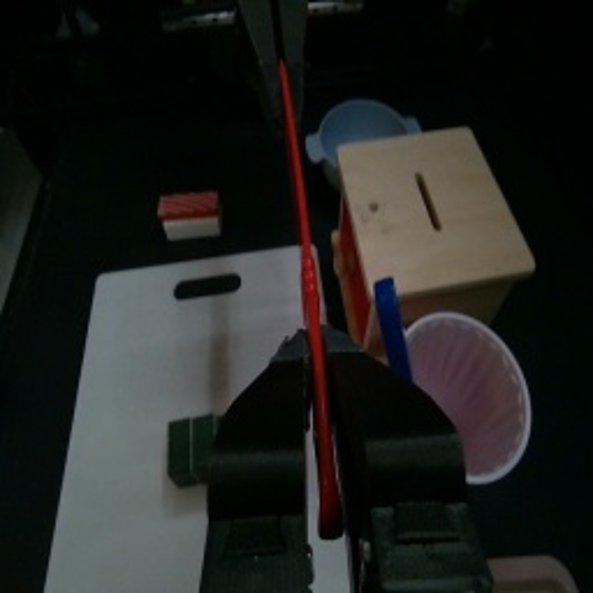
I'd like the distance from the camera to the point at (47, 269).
Approx. 0.447 metres
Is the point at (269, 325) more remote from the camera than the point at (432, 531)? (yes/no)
Yes
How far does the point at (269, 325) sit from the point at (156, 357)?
Approx. 0.126 metres
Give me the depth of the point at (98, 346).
Approx. 0.400 metres
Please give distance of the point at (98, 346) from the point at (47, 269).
Approx. 0.121 metres
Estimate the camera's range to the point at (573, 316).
Approx. 0.418 metres
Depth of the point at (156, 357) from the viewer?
Approx. 0.394 metres
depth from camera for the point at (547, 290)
Approx. 0.433 metres
